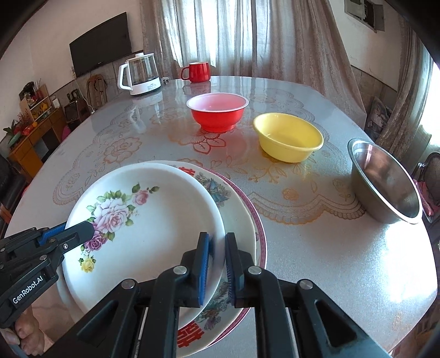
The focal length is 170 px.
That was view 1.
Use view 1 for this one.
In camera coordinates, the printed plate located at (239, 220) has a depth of 137 millimeters.
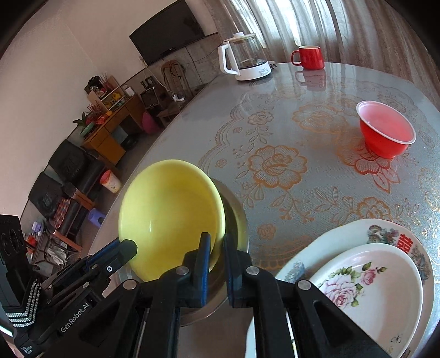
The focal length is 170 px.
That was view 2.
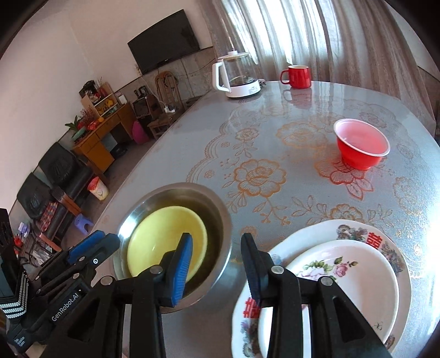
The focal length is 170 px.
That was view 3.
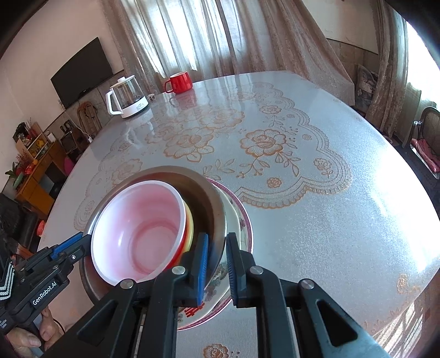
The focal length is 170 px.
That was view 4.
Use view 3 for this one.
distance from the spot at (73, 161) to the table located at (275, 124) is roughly 2736 millimeters
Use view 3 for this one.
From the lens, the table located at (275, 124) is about 367 millimeters away.
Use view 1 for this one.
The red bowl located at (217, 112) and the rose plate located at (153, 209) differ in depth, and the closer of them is the rose plate.
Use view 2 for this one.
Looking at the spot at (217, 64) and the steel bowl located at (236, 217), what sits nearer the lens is the steel bowl located at (236, 217).
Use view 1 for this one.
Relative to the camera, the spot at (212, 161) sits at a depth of 248 millimeters.
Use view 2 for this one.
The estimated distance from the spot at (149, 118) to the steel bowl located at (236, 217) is 2699 millimeters.
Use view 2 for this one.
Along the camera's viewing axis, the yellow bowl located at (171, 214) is 170 millimeters out.
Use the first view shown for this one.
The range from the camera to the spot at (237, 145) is 272 millimeters.
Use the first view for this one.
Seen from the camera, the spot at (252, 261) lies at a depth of 86 millimeters.
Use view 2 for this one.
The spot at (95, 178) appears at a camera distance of 1965 millimeters.
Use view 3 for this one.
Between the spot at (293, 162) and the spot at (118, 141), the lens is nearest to the spot at (293, 162).
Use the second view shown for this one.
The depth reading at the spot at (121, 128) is 2609 millimeters.
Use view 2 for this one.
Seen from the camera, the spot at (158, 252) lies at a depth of 160 millimeters.
